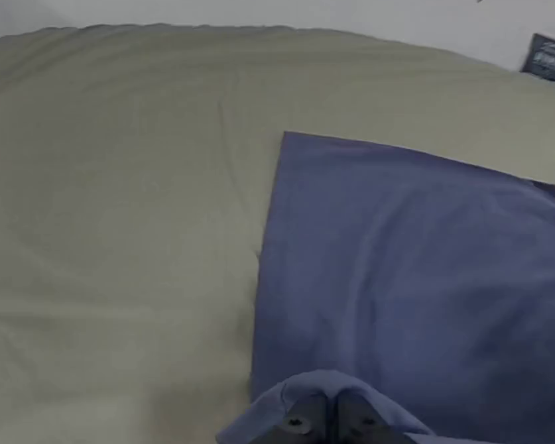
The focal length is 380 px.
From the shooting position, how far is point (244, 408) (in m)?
0.236

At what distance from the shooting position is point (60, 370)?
9.55 inches

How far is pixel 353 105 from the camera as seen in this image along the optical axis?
0.553m

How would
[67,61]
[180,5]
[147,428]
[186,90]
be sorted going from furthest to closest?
[180,5]
[67,61]
[186,90]
[147,428]

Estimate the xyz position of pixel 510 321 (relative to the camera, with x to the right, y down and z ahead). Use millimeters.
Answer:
(208, 90, 287)

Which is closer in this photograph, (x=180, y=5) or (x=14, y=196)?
(x=14, y=196)

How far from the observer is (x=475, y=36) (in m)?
0.918

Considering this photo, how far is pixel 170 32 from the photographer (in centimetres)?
78.8

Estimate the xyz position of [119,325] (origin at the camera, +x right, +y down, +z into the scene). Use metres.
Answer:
(-0.126, 0.079, 0.274)

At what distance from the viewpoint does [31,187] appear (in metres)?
0.382

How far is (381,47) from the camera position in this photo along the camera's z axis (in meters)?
0.810

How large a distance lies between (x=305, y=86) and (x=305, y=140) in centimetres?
17.3

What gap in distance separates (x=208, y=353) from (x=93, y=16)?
1.046 metres

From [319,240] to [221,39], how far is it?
59.8 cm

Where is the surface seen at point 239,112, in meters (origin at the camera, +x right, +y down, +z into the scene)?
(-0.055, -0.153, 0.513)

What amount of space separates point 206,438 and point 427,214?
30.5cm

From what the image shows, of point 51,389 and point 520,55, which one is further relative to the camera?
point 520,55

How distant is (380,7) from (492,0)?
0.337m

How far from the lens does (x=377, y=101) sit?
57.2 cm

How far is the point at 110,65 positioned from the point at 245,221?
487 mm

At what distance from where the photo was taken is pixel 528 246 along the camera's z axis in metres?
0.357

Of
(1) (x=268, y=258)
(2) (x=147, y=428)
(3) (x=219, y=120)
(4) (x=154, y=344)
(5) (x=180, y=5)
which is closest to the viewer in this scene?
(2) (x=147, y=428)

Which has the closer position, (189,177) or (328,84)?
(189,177)
